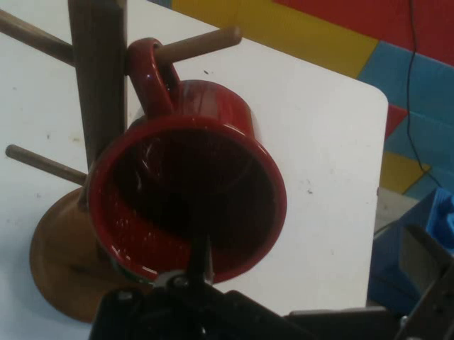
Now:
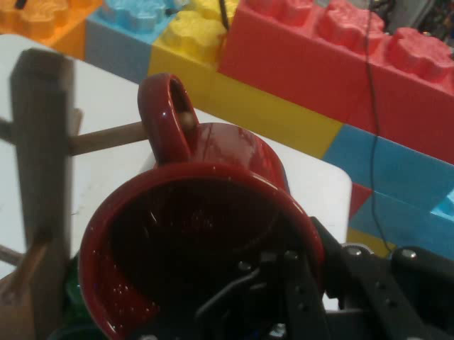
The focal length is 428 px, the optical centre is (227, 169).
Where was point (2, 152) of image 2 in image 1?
[43, 83]
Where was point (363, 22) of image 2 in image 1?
out of view
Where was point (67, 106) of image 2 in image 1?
[123, 24]
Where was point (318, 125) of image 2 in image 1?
[352, 44]
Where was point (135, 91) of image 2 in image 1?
[164, 15]
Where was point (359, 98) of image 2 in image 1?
[397, 12]
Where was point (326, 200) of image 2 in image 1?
[362, 121]
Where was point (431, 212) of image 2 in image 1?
out of view
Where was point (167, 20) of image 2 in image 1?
out of view
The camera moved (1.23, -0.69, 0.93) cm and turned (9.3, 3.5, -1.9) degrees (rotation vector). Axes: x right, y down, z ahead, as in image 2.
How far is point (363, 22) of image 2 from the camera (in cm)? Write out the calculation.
Match in image 1: out of view, so can't triangulate
Depth by eye ≈ 90.8 cm
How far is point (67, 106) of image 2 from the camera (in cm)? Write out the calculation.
Match in image 1: (123, 24)
Lens distortion: small
Without the rotation = (123, 24) rotated by (-9.3, -3.5, 1.9) degrees = (103, 93)
Parallax in x = 103 − 67 = 36 px
Pixels from centre = 103 − 227 = -124 px
Depth = (focal length × move right − pixels from centre × move ahead) ÷ parallax = (428 × 1.23 − (-124) × 0.93) ÷ 36 = (526.44 − (-115.32)) ÷ 36 = 641.76 ÷ 36 = 17.8 cm
